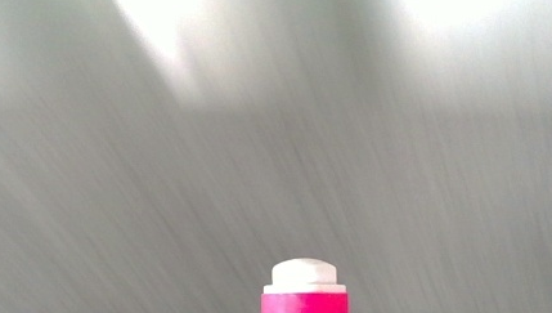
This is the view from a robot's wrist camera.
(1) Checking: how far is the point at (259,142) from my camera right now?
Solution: That's 25.6 centimetres.
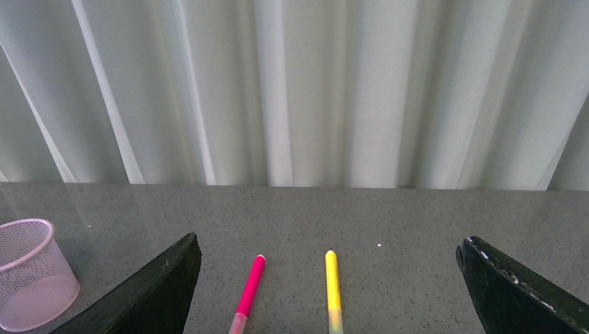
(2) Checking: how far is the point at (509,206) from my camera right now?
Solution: That's 55.1 centimetres.
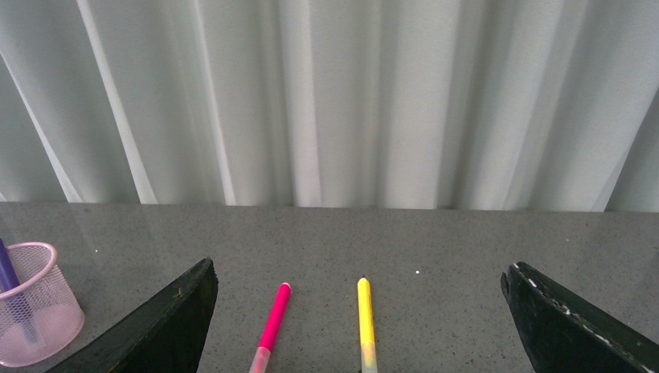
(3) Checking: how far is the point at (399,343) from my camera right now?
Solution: That's 37.6 centimetres.
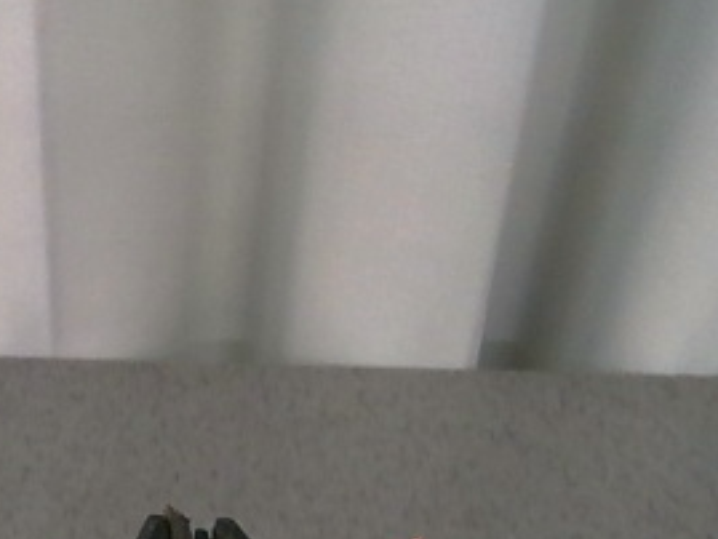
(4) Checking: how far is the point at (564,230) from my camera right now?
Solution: That's 60.3 centimetres.
